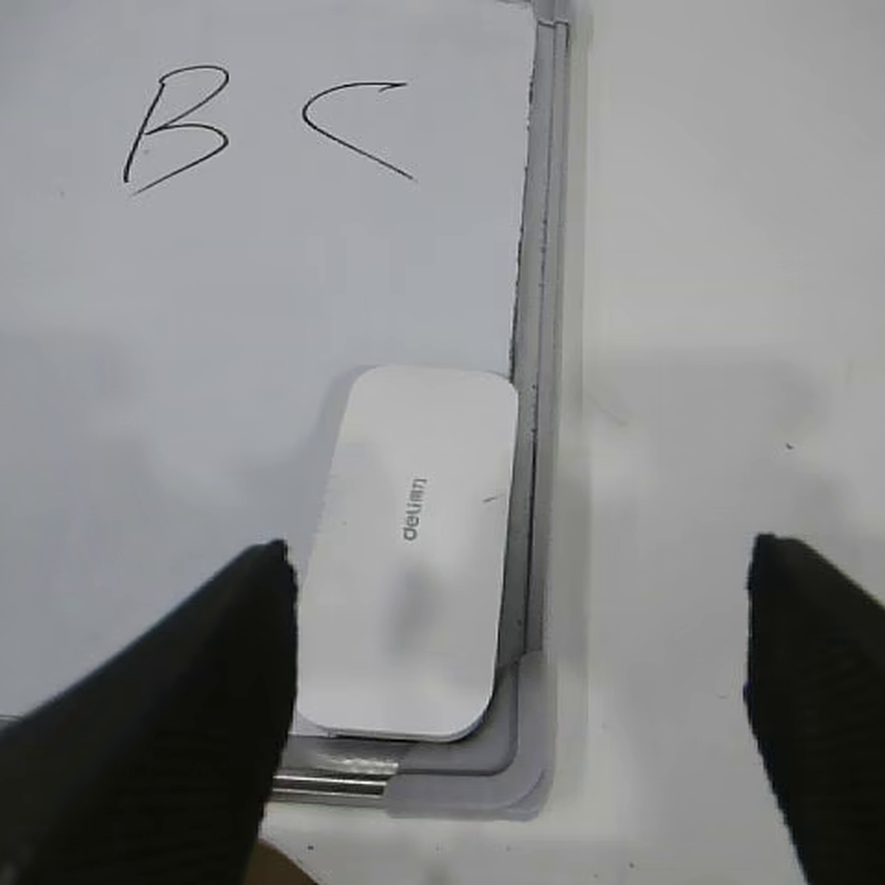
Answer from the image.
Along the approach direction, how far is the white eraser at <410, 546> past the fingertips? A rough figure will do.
14 cm

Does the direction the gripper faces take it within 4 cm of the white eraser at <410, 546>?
nope

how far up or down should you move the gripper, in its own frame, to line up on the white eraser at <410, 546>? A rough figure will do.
down: 8 cm

